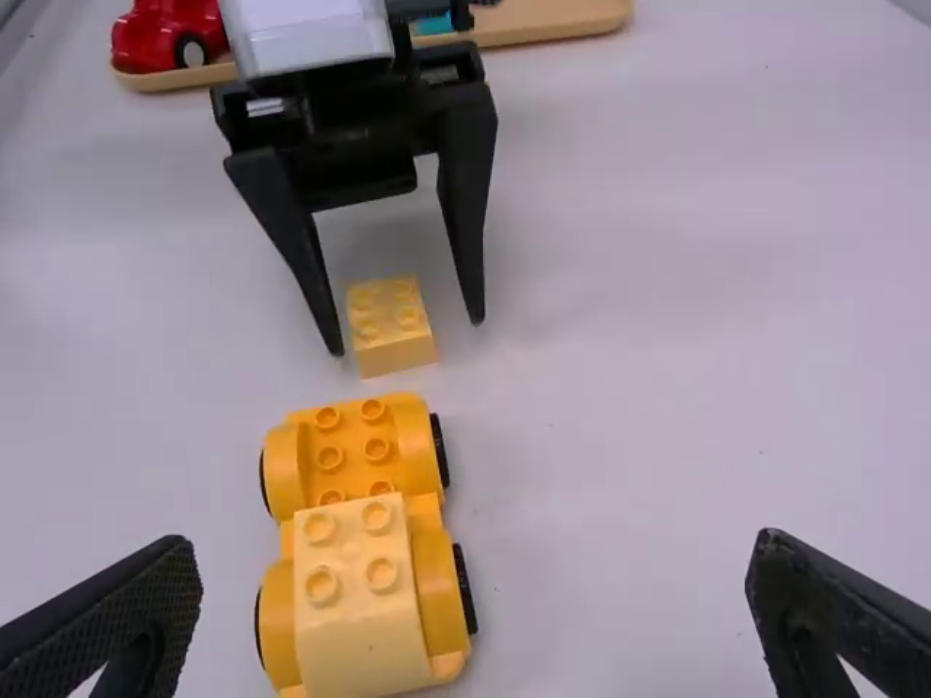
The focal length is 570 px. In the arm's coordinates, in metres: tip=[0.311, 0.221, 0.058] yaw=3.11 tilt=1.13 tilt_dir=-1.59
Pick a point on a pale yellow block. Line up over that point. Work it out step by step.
Pale yellow block: pixel (360, 643)
Going straight down, the gripper lands at: (482, 675)
Error right in the image ≈ -0.031 m
Error up in the image ≈ 0.001 m
Image right, in the arm's axes = (cos(yaw), sin(yaw)) = (cos(3.11), sin(3.11)) = (-1.000, 0.032)
Image up, in the arm's axes = (-sin(yaw), cos(yaw)) = (-0.032, -1.000)
Move = error right · image right + error up · image up = -0.031 · (-1.000, 0.032) + 0.001 · (-0.032, -1.000) = (0.031, -0.002) m
Target = tip + move = (0.311, 0.221) + (0.031, -0.002) = (0.342, 0.219) m
Length of the move = √(0.031² + (-0.002)²) = 0.031 m
Already lined up (within 0.02 m)? 0.031 ≥ 0.02, so no
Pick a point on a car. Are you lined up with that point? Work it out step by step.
Car: pixel (163, 35)
Going straight down, the gripper lands at: (482, 675)
Error right in the image ≈ -0.208 m
Error up in the image ≈ 0.372 m
Image right, in the arm's axes = (cos(yaw), sin(yaw)) = (cos(3.11), sin(3.11)) = (-1.000, 0.032)
Image up, in the arm's axes = (-sin(yaw), cos(yaw)) = (-0.032, -1.000)
Move = error right · image right + error up · image up = -0.208 · (-1.000, 0.032) + 0.372 · (-0.032, -1.000) = (0.196, -0.379) m
Target = tip + move = (0.311, 0.221) + (0.196, -0.379) = (0.507, -0.158) m
Length of the move = √(0.196² + (-0.379)²) = 0.427 m
Lined up (within 0.02 m)? 0.427 ≥ 0.02, so no
